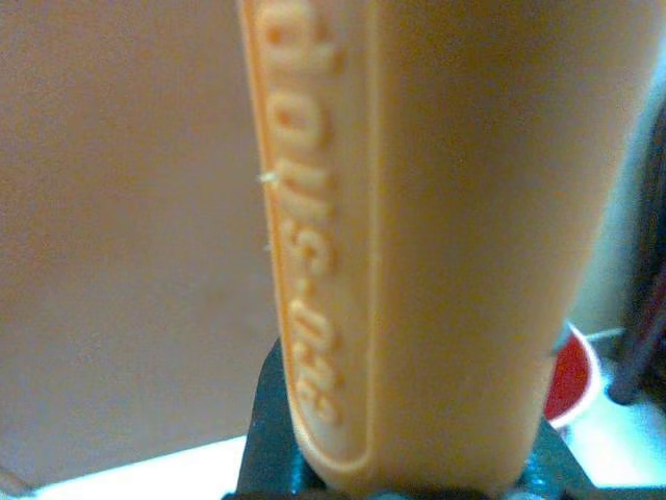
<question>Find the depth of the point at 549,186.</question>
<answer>Somewhere near 4.5 centimeters.</answer>
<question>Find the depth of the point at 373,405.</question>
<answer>Somewhere near 6.1 centimeters.</answer>
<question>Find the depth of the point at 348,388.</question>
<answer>Somewhere near 6.2 centimeters.</answer>
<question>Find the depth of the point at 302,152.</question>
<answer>Somewhere near 5.2 centimeters.</answer>
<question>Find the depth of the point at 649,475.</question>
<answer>Somewhere near 76.9 centimeters.</answer>
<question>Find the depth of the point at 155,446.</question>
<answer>Somewhere near 87.8 centimeters.</answer>
